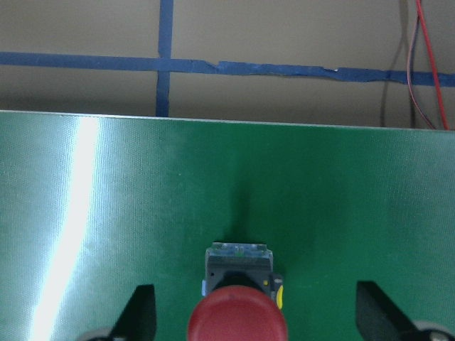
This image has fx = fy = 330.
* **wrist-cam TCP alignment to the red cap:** left by 0.9 cm and down by 0.0 cm
